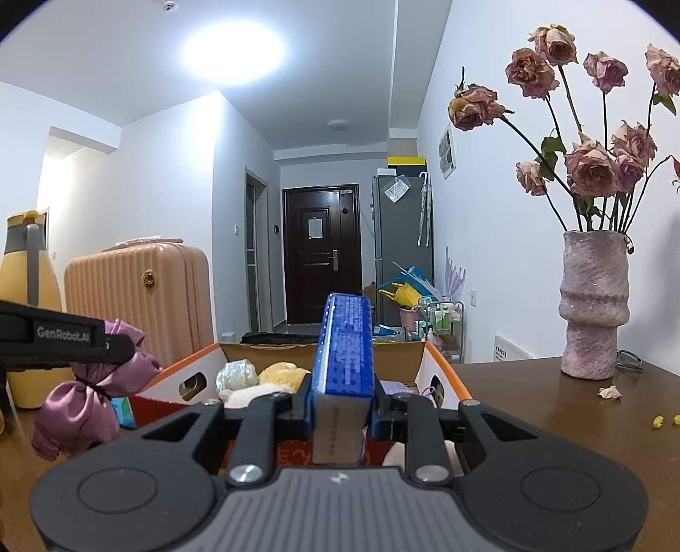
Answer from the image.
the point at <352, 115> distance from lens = 329.4 centimeters
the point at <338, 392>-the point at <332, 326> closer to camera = the point at <338, 392>
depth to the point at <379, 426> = 10.0 centimeters
